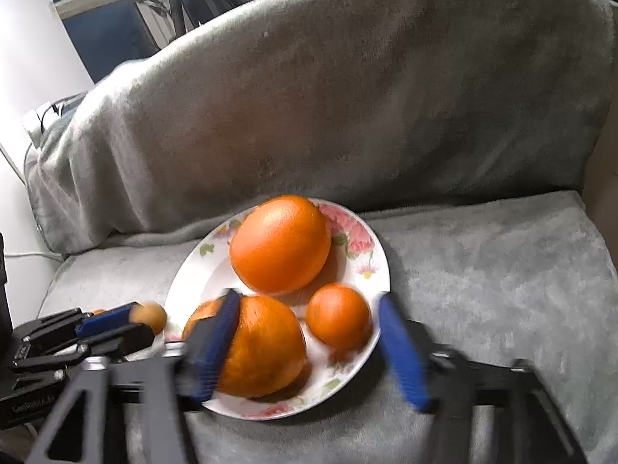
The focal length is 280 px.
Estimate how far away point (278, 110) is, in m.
0.189
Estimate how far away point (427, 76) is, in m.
0.148
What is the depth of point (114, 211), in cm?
32.1
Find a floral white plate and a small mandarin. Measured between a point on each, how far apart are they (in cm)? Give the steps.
Floral white plate: pixel (196, 273), depth ≈ 23.2 cm
Small mandarin: pixel (339, 317), depth ≈ 13.9 cm
Difference across the image ≈ 11.5 cm
Depth difference = 23.2 − 13.9 = 9.3 cm
Distance = √(difference across the image² + depth difference²) = √(11.5² + 9.3²) = 14.8 cm
